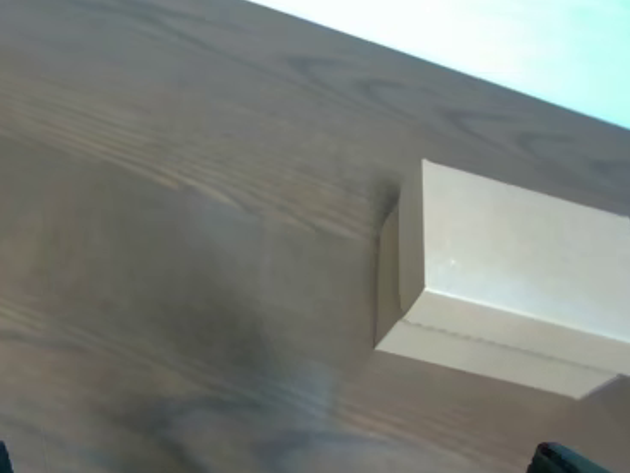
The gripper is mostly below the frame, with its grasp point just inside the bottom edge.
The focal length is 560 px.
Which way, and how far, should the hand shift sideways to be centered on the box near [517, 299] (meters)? 0.183 m to the right or so.
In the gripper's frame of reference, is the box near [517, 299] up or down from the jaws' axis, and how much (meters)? Move 0.120 m down.
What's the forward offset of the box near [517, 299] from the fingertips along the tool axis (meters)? Estimated 0.282 m.
